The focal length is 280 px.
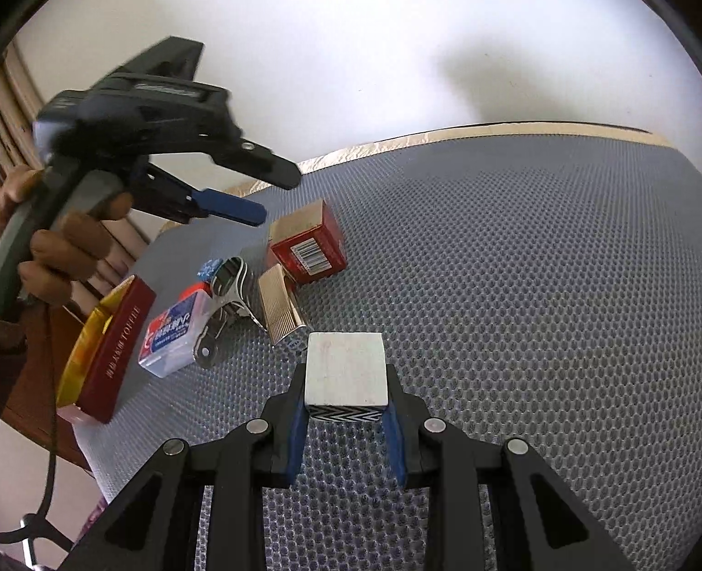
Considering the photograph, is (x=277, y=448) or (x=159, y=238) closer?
(x=277, y=448)

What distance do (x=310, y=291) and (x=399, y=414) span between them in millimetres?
154

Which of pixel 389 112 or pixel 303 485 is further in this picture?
pixel 389 112

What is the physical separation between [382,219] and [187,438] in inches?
9.86

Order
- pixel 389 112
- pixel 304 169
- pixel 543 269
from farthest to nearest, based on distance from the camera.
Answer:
1. pixel 304 169
2. pixel 389 112
3. pixel 543 269

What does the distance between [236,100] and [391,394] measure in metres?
0.566

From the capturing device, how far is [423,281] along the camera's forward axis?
0.186 metres

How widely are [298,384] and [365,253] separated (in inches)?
5.91

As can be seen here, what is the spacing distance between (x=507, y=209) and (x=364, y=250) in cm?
12.6

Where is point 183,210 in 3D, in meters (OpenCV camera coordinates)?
(-0.125, -0.058, 0.180)

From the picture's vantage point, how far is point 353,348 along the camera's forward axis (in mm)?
106

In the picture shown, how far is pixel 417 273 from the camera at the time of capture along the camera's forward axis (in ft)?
0.625

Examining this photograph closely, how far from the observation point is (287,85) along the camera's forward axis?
1.283ft

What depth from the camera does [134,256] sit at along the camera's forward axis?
0.831 meters

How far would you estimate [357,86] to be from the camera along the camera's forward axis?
373 millimetres

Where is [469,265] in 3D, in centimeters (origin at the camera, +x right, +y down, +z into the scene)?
(8.0, -1.4, 17.8)

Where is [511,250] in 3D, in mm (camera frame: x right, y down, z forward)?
(110, -25, 170)

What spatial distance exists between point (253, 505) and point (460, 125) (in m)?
0.494

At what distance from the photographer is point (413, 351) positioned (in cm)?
15.1

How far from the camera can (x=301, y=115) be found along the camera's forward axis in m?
0.435

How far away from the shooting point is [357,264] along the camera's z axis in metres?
0.223

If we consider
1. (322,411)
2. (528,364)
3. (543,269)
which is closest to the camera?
(322,411)

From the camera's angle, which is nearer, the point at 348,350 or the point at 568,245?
the point at 348,350
